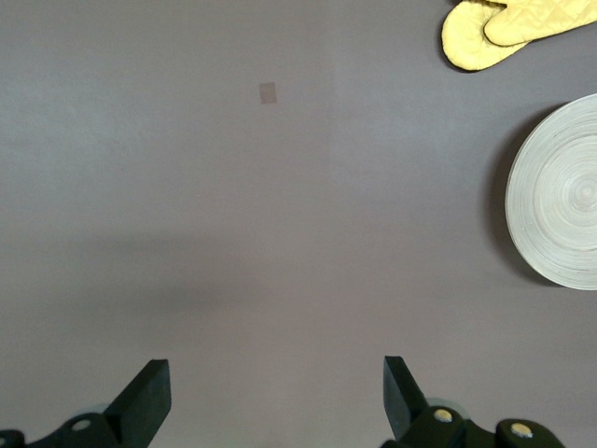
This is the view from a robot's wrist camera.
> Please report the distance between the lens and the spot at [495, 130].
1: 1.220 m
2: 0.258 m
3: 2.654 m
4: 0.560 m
4
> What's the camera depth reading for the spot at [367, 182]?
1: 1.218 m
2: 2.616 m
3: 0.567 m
3
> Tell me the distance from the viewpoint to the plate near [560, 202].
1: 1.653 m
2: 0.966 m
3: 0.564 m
3
